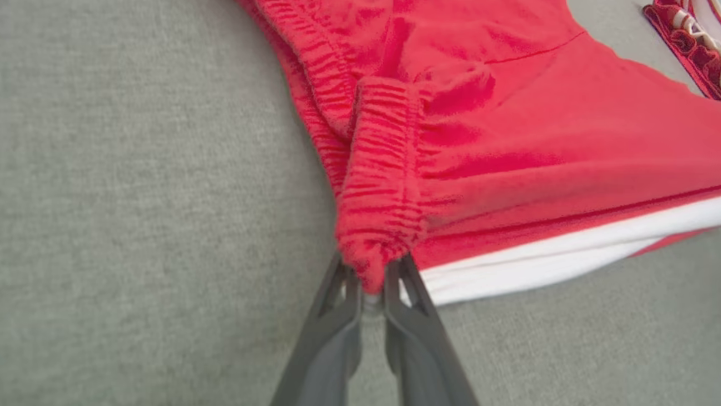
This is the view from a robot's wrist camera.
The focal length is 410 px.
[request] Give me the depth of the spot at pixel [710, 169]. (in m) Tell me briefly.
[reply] Roughly 0.202 m from the viewpoint.
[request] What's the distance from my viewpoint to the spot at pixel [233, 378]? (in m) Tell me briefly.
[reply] Roughly 0.129 m.
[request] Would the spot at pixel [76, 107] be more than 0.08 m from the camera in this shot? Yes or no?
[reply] yes
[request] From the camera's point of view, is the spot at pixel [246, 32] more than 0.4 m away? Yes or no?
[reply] no
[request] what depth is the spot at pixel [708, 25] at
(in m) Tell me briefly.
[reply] 0.376 m, roughly.
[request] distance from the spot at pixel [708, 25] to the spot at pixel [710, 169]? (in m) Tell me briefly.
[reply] Estimated: 0.279 m.
